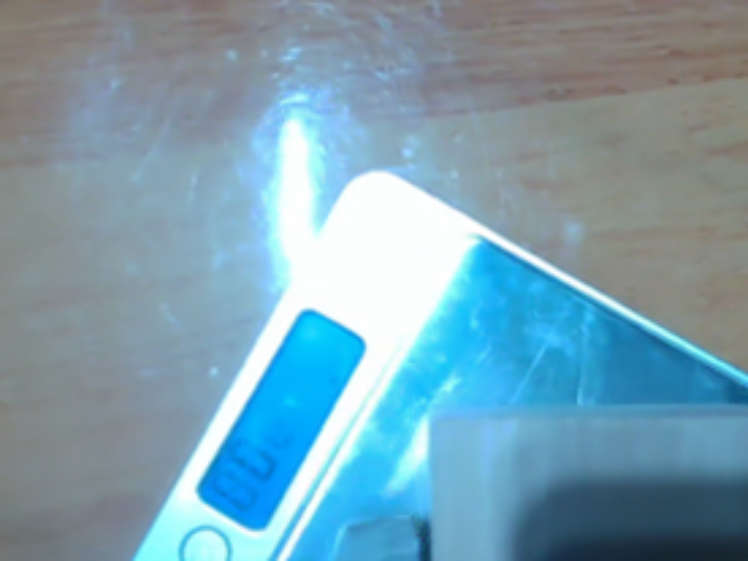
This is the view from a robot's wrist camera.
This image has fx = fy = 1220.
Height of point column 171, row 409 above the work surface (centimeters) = 0.0
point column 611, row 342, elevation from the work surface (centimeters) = 1.5
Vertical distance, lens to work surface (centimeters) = 25.4
